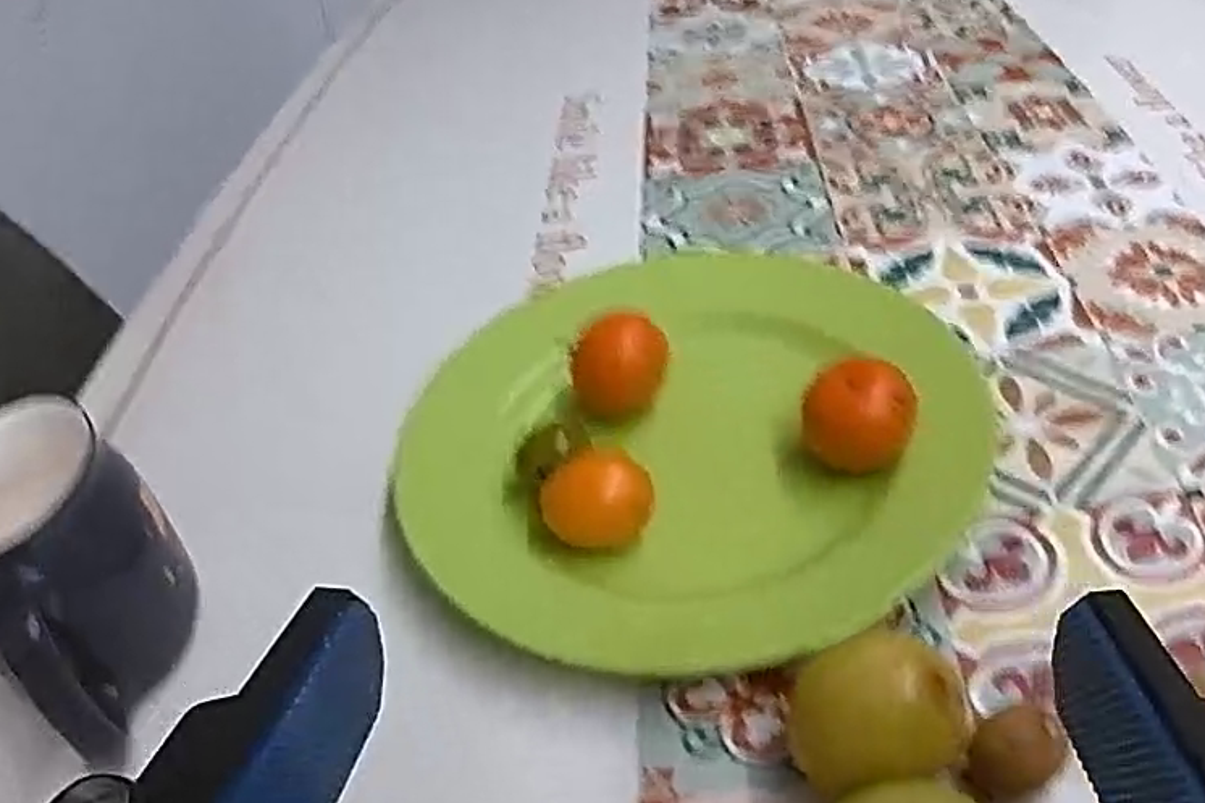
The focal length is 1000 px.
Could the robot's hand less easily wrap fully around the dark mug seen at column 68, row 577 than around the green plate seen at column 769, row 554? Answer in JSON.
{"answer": "no"}
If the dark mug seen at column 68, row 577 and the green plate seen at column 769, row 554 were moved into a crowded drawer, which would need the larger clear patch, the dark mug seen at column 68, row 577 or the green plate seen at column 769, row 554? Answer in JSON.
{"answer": "the green plate"}
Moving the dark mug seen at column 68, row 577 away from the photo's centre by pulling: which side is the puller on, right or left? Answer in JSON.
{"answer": "left"}
